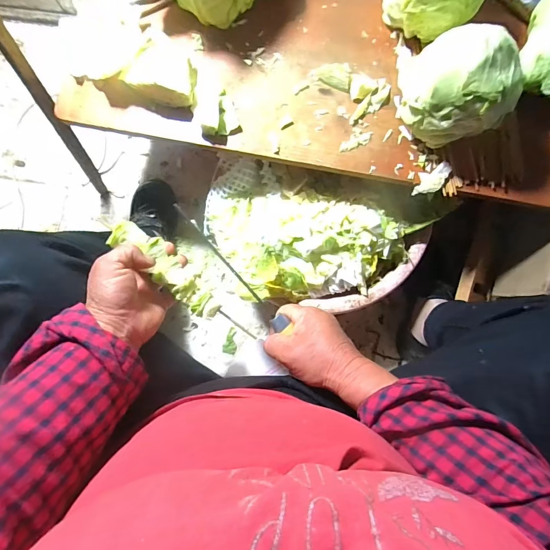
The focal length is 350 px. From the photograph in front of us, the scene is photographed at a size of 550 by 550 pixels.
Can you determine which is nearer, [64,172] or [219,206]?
[219,206]

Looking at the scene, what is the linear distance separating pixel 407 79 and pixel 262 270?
33.8 centimetres

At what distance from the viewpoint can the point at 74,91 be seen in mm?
536

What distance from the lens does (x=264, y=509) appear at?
0.147m

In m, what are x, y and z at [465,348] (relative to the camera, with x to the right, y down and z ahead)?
(0.204, 0.078, 0.373)

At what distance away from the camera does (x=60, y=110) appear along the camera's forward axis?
1.775 feet

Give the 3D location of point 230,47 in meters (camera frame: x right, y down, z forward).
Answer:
(-0.067, -0.342, 0.524)

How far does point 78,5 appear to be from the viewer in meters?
0.525

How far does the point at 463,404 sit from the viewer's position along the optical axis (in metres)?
0.310

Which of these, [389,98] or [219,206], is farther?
[219,206]

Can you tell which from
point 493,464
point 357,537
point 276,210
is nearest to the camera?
point 357,537

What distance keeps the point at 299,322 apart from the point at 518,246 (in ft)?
1.534

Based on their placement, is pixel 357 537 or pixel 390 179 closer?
pixel 357 537

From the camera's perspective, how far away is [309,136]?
51.5cm

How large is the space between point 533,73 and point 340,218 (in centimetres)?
29.6

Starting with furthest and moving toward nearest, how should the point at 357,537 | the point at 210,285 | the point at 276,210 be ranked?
the point at 210,285 > the point at 276,210 > the point at 357,537

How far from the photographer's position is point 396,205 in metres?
0.572

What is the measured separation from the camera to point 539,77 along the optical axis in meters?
0.426

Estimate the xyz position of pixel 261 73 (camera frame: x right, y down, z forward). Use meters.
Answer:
(-0.020, -0.300, 0.520)

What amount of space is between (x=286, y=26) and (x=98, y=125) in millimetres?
321

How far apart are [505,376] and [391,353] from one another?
1.363 feet

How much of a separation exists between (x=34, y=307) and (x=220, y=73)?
0.409m

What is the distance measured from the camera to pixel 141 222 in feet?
2.245
